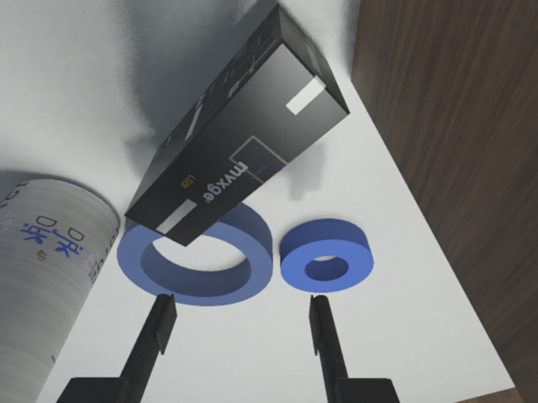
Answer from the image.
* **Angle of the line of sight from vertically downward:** 43°
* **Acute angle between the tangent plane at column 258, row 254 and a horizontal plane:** 0°
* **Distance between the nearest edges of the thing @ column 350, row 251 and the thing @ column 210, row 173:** 73 mm
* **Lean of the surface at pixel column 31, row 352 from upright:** 0°
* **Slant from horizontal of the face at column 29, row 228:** 90°
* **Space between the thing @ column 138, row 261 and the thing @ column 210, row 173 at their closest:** 9 mm
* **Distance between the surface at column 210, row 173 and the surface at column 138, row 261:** 121 mm
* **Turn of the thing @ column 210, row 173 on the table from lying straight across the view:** 46°
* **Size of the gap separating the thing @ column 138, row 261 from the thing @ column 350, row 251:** 6 mm
